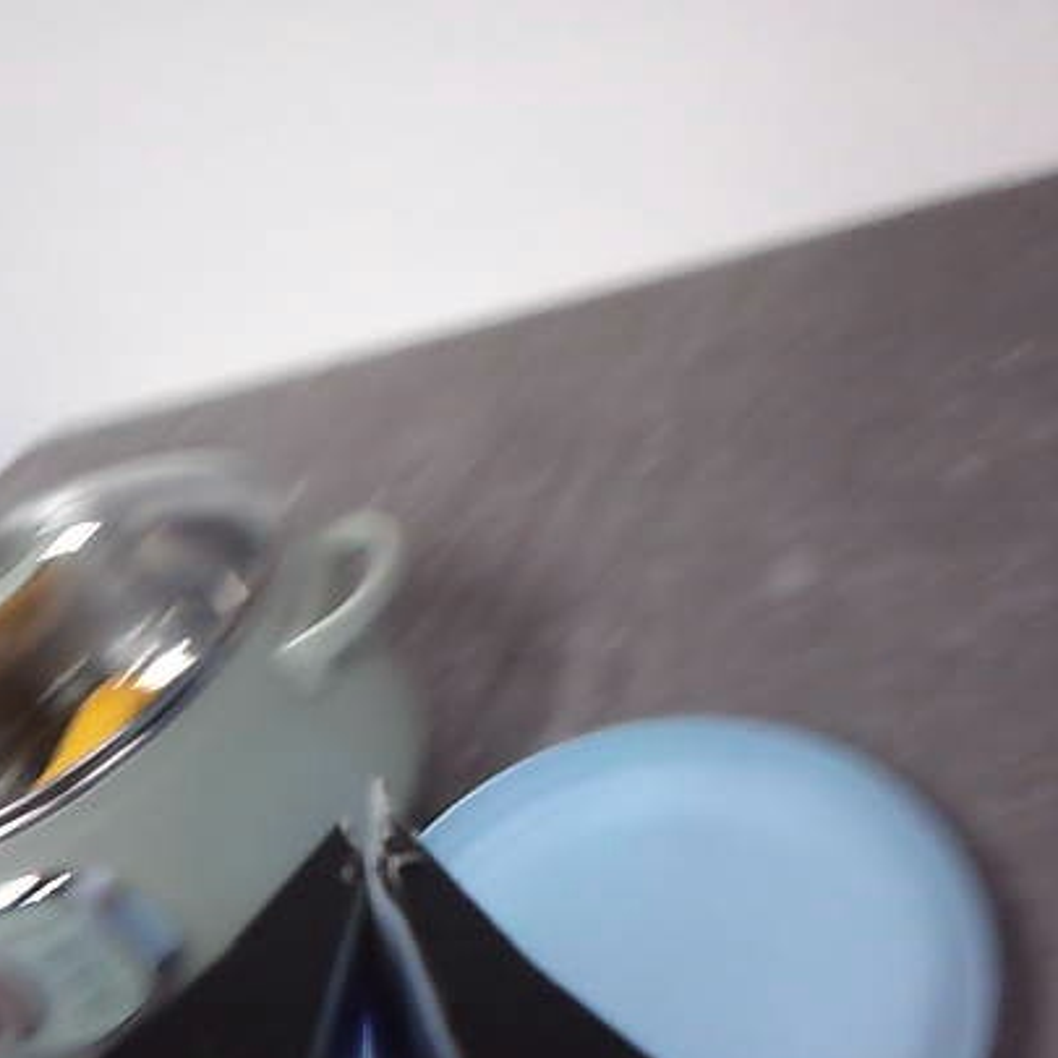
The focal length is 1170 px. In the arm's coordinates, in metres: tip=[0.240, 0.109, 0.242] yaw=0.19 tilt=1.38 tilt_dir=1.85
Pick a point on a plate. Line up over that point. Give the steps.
Plate: pixel (730, 886)
Where the gripper would land: below the image
Error right in the image ≈ 0.034 m
Error up in the image ≈ 0.175 m
Image right, in the arm's axes = (cos(yaw), sin(yaw)) = (cos(0.19), sin(0.19)) = (0.982, 0.189)
Image up, in the arm's axes = (-sin(yaw), cos(yaw)) = (-0.189, 0.982)
Move = error right · image right + error up · image up = 0.034 · (0.982, 0.189) + 0.175 · (-0.189, 0.982) = (0.000, 0.178) m
Target = tip + move = (0.240, 0.109) + (0.000, 0.178) = (0.240, 0.287) m
Length of the move = √(0.000² + 0.178²) = 0.178 m
Lined up before moving (within 0.02 m)? 0.178 ≥ 0.02, so no
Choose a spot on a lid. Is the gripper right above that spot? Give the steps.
Lid: pixel (32, 641)
Where the gripper would land: below the image
Error right in the image ≈ -0.232 m
Error up in the image ≈ 0.358 m
Image right, in the arm's axes = (cos(yaw), sin(yaw)) = (cos(0.19), sin(0.19)) = (0.982, 0.189)
Image up, in the arm's axes = (-sin(yaw), cos(yaw)) = (-0.189, 0.982)
Move = error right · image right + error up · image up = -0.232 · (0.982, 0.189) + 0.358 · (-0.189, 0.982) = (-0.295, 0.308) m
Target = tip + move = (0.240, 0.109) + (-0.295, 0.308) = (-0.055, 0.417) m
Length of the move = √((-0.295)² + 0.308²) = 0.426 m
Lined up (within 0.02 m)? 0.426 ≥ 0.02, so no
